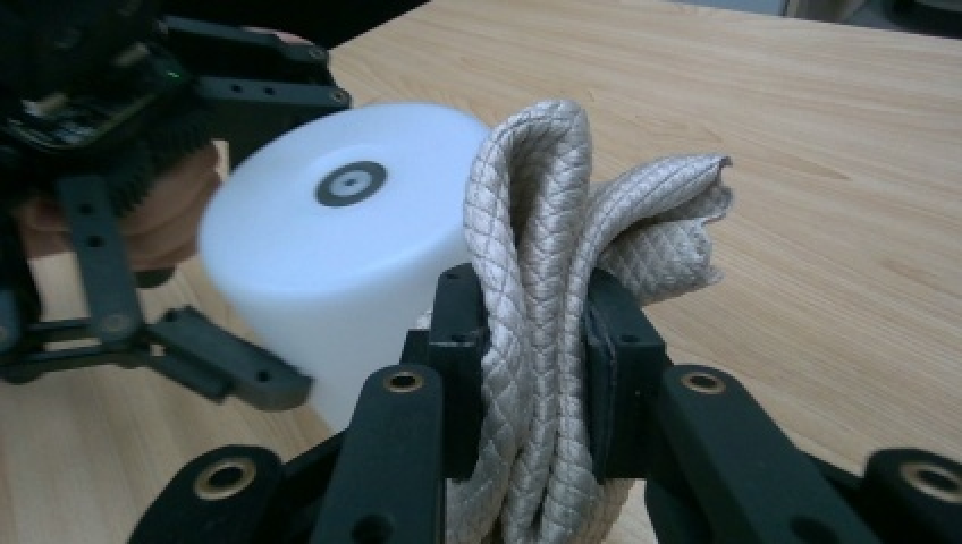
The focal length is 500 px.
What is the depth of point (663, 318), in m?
0.222
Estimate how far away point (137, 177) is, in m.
0.137
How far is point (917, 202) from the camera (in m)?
0.244
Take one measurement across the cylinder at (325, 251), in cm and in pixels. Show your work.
Real span ~ 7.7 cm
Edge pixels: (259, 336), (441, 107)
Span in the image = sqrt((441 - 259)**2 + (336 - 107)**2) = 293 px
